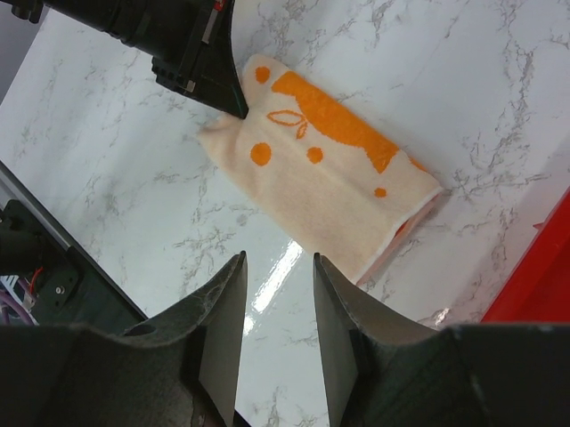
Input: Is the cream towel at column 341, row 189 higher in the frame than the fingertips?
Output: Yes.
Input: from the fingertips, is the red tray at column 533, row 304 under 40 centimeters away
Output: yes
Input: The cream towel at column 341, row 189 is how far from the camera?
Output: I'd say 33.2 centimeters.
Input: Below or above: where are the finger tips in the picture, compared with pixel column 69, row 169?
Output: In the picture, the finger tips are below pixel column 69, row 169.
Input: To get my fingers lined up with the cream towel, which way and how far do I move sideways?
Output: Roughly 5.8 centimeters right for the cream towel.
